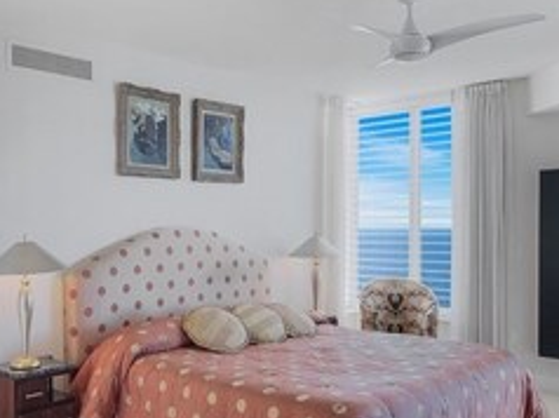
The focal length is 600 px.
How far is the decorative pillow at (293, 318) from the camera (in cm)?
461.7
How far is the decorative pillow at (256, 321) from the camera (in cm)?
439.5
